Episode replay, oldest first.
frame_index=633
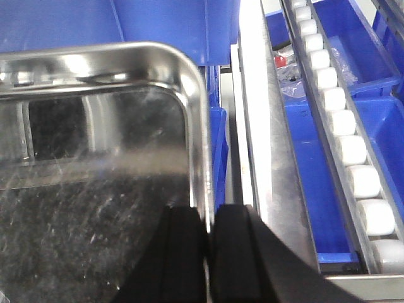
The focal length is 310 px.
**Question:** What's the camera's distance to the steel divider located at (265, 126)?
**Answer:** Roughly 11.6 in from the viewpoint.

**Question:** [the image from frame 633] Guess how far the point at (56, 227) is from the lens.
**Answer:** Its depth is about 7.5 in.

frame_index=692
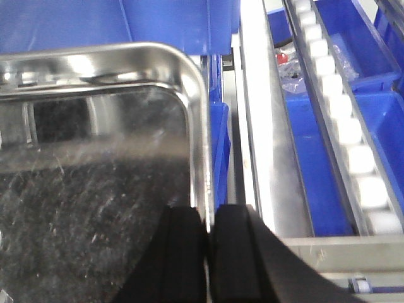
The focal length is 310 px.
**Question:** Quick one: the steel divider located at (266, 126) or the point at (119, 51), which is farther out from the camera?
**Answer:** The steel divider located at (266, 126) is farther.

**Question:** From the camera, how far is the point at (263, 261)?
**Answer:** Looks like 3.1 in.

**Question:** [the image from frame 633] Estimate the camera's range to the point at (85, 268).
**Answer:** Estimated at 7.2 in.

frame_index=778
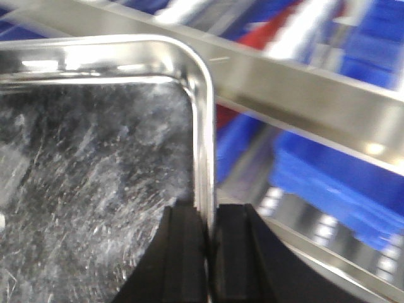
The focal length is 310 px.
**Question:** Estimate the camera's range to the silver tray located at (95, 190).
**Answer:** About 6.8 in from the camera.

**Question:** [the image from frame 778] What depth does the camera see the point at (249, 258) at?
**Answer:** 3.4 in from the camera.

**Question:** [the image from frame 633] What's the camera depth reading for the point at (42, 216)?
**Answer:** I'd estimate 7.7 in.

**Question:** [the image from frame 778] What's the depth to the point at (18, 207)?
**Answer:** Estimated at 7.0 in.

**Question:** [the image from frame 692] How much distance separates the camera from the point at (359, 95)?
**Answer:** Roughly 32.0 in from the viewpoint.

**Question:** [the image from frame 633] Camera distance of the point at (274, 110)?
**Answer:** About 11.9 in.

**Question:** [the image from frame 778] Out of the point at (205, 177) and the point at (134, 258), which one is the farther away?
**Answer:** The point at (134, 258) is farther.

